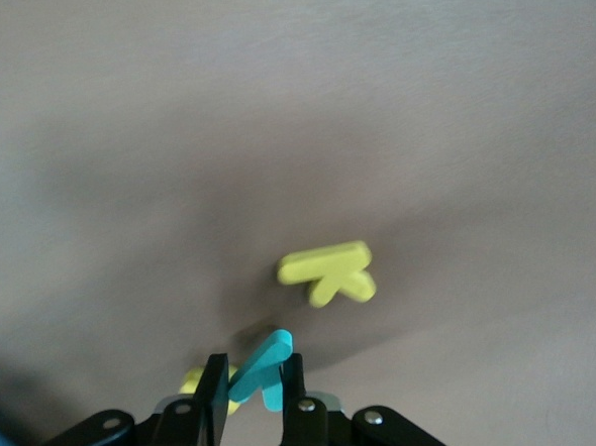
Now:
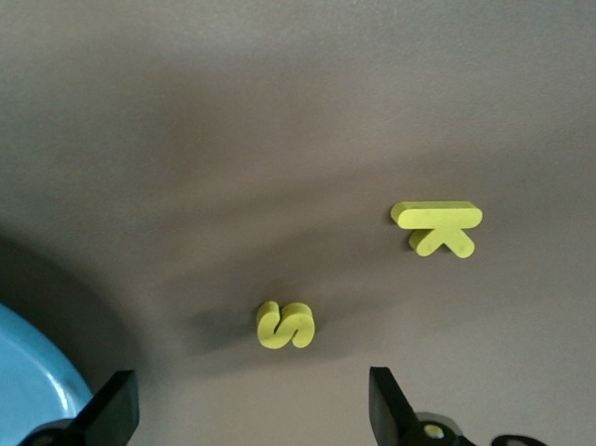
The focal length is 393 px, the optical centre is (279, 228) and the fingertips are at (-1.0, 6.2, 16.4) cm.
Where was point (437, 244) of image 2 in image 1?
[332, 292]
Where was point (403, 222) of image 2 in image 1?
[286, 278]
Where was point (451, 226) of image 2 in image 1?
[340, 270]
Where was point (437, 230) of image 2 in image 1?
[327, 277]
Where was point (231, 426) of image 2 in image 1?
out of view
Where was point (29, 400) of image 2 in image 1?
out of view
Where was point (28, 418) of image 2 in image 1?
out of view
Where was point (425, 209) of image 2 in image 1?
[305, 261]
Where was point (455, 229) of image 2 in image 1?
[346, 272]
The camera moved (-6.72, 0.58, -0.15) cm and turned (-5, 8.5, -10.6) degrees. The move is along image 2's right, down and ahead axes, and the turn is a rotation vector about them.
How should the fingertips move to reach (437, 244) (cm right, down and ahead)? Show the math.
Same point in image 1: (332, 292)
Lens distortion: small
Without the rotation = (332, 292) rotated by (5, -8.5, 10.6) degrees = (264, 260)
Shift in x = 264 - 437 = -173 px
Pixels from centre = 264 - 279 = -15 px
Depth = (focal length * move right - pixels from centre * move ahead) / shift = (393 * (-6.72) - (-15) * (-0.15)) / (-173) = (-2640.96 - 2.25) / (-173) = -2643.21 / (-173) = 15.3 cm
Right of the camera = (x - centre x) * depth / focal length = (437 - 279) * 15.3 / 393 = 6.2 cm
Down from the camera = (y - centre y) * depth / focal length = (244 - 228) * 15.3 / 393 = 0.6 cm
Offset = (right, down, depth) - fingertips = (6.2, 0.6, 15.3) - (-1.0, 6.2, 16.4) = (7.2, -5.6, -1.1) cm
Between the fingers? no
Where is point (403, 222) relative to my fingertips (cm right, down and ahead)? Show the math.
Same point in image 1: (286, 278)
Lens distortion: small
Without the rotation = (286, 278) rotated by (5, -8.5, 10.6) degrees = (222, 239)
Shift in x = 222 - 403 = -181 px
Pixels from centre = 222 - 279 = -57 px
Depth = (focal length * move right - pixels from centre * move ahead) / shift = (393 * (-6.72) - (-57) * (-0.15)) / (-181) = (-2640.96 - 8.55) / (-181) = -2649.51 / (-181) = 14.6 cm
Right of the camera = (x - centre x) * depth / focal length = (403 - 279) * 14.6 / 393 = 4.6 cm
Down from the camera = (y - centre y) * depth / focal length = (222 - 228) * 14.6 / 393 = -0.2 cm
Offset = (right, down, depth) - fingertips = (4.6, -0.2, 14.6) - (-1.0, 6.2, 16.4) = (5.6, -6.4, -1.8) cm
Between the fingers? no
